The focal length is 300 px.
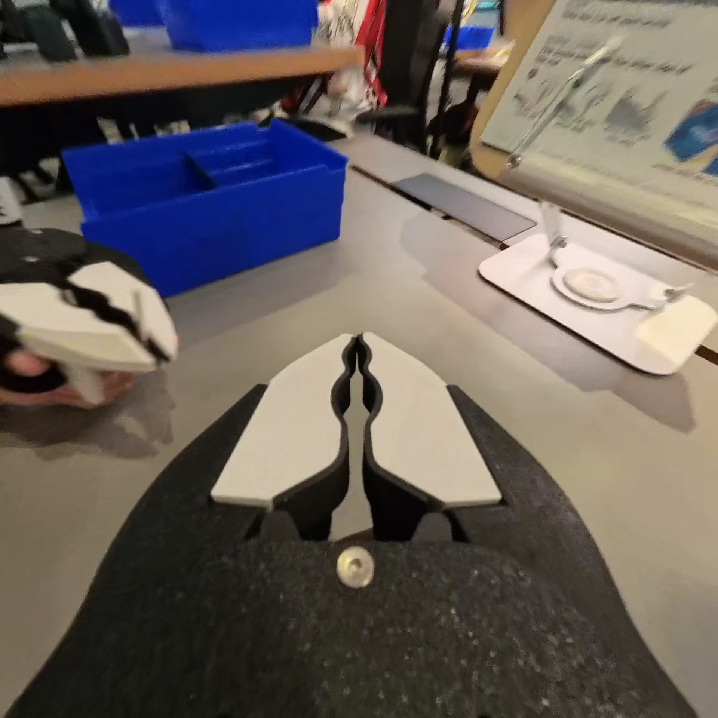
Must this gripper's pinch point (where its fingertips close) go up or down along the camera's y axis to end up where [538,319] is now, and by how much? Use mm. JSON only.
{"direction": "up", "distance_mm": 34}

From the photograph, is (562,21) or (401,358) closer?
(401,358)

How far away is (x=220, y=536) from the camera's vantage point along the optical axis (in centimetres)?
5.7

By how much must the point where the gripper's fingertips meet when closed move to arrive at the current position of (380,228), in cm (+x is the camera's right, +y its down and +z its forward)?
(3.3, -18.9, 31.6)

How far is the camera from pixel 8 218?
0.19 metres

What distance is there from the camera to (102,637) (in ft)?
0.15

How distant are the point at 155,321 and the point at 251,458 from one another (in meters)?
0.13

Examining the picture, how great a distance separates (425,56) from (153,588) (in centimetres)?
162.6

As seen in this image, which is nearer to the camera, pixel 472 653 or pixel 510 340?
pixel 472 653

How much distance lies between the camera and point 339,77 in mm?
760

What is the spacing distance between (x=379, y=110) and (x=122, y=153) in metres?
1.02

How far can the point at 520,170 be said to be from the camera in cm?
26.4

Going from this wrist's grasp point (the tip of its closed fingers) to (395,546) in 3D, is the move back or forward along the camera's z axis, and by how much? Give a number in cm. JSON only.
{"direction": "back", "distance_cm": 9.1}

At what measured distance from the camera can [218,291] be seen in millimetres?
360

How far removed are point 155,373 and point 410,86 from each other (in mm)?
1502

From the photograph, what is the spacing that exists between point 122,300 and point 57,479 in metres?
0.16

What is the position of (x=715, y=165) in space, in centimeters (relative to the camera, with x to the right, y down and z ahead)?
(23.9, -13.0, 20.2)

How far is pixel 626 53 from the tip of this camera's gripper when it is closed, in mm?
311

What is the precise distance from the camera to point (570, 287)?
0.35m

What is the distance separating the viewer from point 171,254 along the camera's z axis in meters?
0.32

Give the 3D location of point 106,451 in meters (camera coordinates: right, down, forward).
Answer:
(-0.196, 0.072, 0.234)

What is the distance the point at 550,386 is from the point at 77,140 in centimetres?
88.0

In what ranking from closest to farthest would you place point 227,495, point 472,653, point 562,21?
point 472,653 → point 227,495 → point 562,21

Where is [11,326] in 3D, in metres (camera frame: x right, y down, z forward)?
(-0.158, -0.015, 0.137)

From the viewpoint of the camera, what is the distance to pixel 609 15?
0.761 feet

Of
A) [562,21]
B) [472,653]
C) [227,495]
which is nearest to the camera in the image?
[472,653]

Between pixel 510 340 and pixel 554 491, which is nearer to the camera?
pixel 554 491
